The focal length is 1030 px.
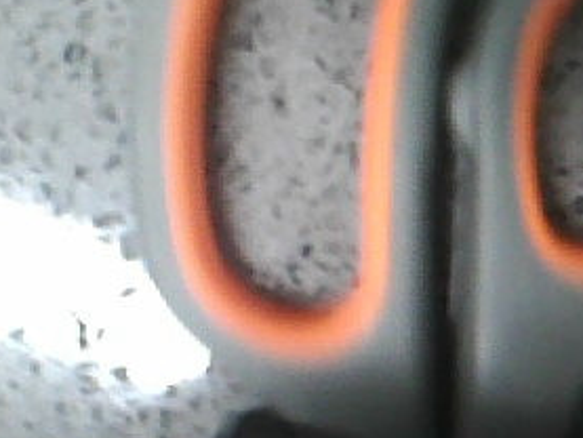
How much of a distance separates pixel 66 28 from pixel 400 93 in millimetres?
41

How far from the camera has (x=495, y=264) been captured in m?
0.116

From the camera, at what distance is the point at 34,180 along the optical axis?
0.424 ft

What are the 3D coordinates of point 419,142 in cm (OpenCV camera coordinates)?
(1.5, -0.9, 11.8)

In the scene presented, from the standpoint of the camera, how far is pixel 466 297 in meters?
0.119

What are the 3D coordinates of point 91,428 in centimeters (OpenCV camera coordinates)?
(-2.4, 2.5, 13.0)

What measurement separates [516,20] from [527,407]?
0.045 m

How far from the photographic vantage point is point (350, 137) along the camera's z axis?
4.91 inches

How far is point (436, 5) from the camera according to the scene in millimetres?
118

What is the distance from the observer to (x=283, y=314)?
12.4cm

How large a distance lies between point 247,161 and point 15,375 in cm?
3.8

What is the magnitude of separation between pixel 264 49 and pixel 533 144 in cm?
3.4

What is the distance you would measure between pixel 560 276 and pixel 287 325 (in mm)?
32

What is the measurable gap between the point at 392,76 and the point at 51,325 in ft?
0.167

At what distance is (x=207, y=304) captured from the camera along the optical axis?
125mm

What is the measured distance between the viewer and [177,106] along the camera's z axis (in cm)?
12.5

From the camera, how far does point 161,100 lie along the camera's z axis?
126mm

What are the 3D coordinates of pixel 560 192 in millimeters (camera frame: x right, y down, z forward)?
(32, -3, 121)
